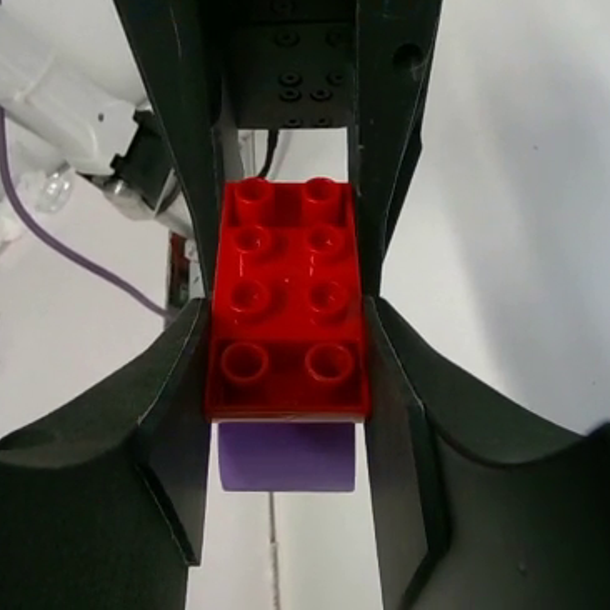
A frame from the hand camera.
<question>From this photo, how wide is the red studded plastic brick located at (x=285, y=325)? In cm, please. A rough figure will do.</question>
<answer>Approximately 3 cm.</answer>
